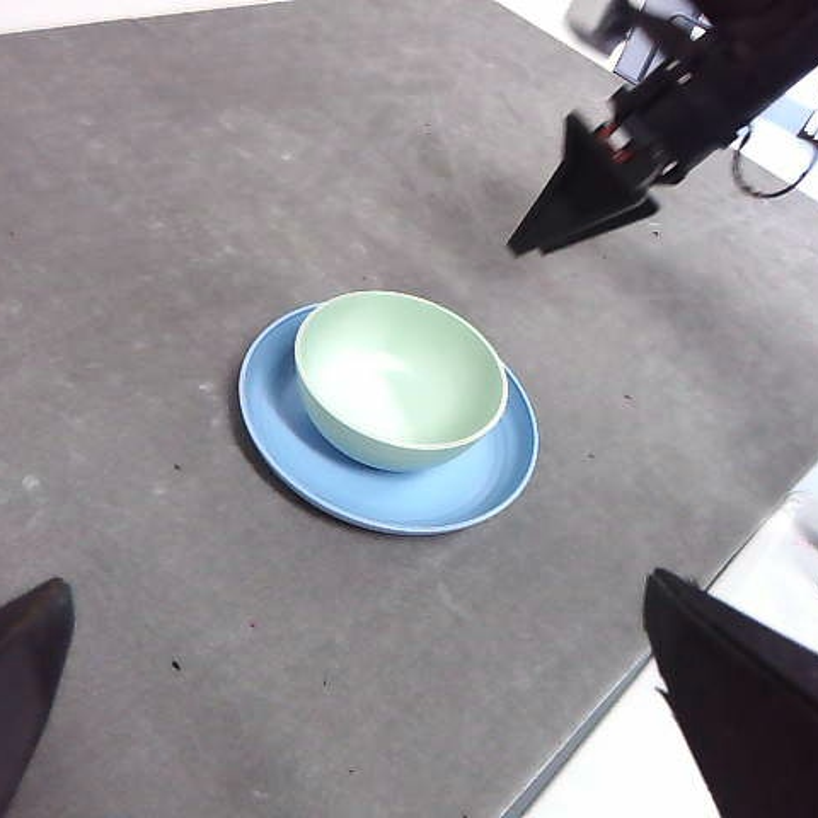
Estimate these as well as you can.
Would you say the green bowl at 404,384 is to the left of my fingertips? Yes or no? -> No
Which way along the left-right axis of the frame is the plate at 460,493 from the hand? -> Right
